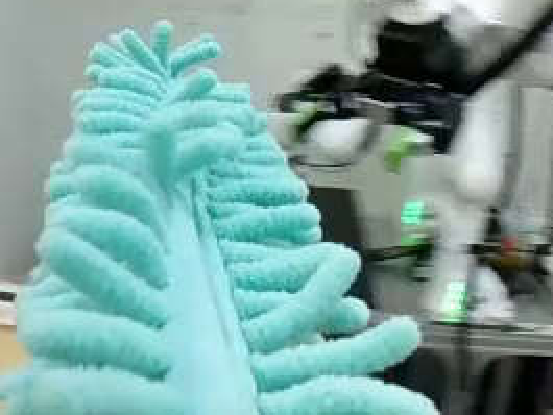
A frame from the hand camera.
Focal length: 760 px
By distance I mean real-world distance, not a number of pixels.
Q1. The spot at <362, 403> from the spot at <107, 7>, distance?
A1. 10.8 feet.

Q2. I'd like the distance from the camera to the spot at <362, 403>.
A2. 0.3 feet.

Q3. Which object has the greater depth, the spot at <107, 7> or the spot at <512, 163>?
A3. The spot at <107, 7>.

Q4. is the camera less than 6 feet away from the spot at <387, 209>
Answer yes or no.
A4. No.

